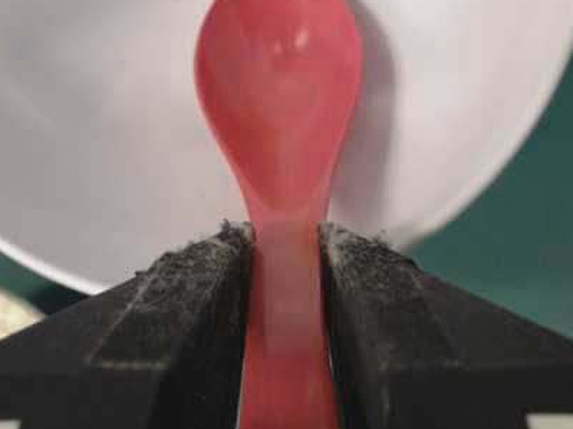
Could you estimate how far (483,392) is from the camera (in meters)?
0.085

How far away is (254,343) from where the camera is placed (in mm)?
152

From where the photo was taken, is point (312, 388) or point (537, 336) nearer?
point (537, 336)

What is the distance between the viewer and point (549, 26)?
0.171m

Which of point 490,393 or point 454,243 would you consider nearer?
point 490,393

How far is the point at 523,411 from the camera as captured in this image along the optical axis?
0.083 meters

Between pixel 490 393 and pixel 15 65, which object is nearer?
pixel 490 393

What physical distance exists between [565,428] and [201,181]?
0.477ft

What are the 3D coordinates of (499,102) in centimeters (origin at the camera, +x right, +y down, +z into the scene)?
(4.1, -2.2, 17.9)

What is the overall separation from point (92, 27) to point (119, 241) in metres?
0.063

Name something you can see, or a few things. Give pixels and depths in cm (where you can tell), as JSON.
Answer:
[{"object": "pink-red spoon", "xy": [279, 71]}, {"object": "white bowl", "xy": [38, 71], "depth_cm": 22.5}]

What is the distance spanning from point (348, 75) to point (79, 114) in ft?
0.226

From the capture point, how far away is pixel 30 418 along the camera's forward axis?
0.082 metres

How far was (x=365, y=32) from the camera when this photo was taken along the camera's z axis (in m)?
0.220

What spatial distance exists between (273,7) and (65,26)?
5.4cm

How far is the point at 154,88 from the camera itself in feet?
0.767

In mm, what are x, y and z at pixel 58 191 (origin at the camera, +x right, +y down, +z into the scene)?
(-51, -5, 209)

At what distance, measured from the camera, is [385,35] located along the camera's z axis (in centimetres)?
21.7
